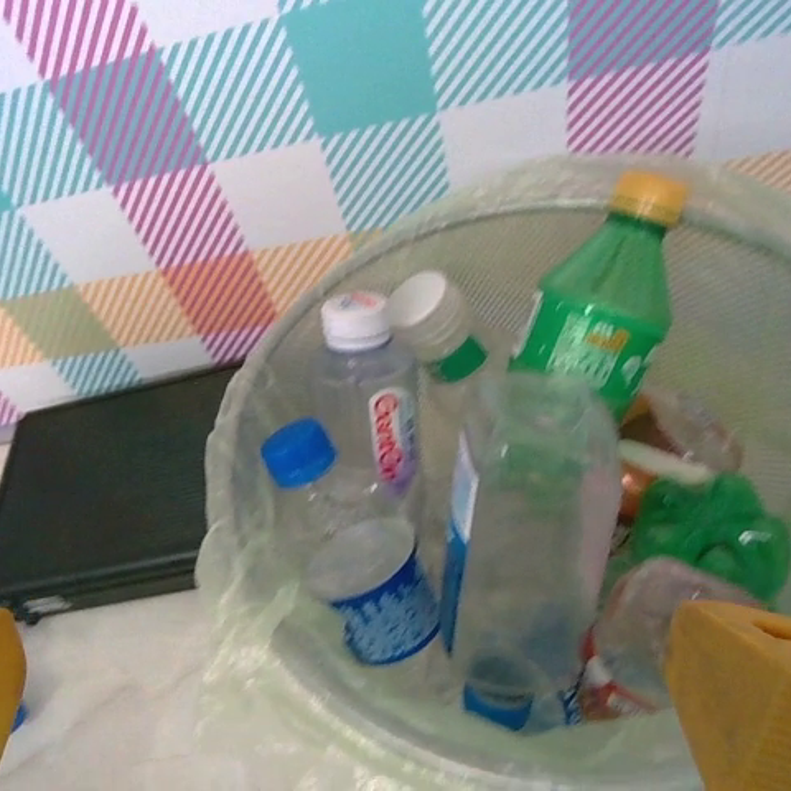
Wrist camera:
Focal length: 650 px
<question>Would you need to subtract from the bottle at (600, 317)'s x-coordinate to reach the centre's x?</question>
<answer>yes</answer>
<question>Suppose the bottle at (600, 317) was the goal and the gripper had been traveling to the right as the camera sees it. Has it stopped short or overshot?</question>
<answer>stopped short</answer>
<question>Which side of the yellow cap at (648, 196) would you tap to send it away from the middle of the picture, right or left?</question>
<answer>left</answer>
<question>To have a horizontal scan of the image reach the white cap at (356, 325) only after the yellow cap at (648, 196), should it begin at the left or right edge?</question>
<answer>right</answer>
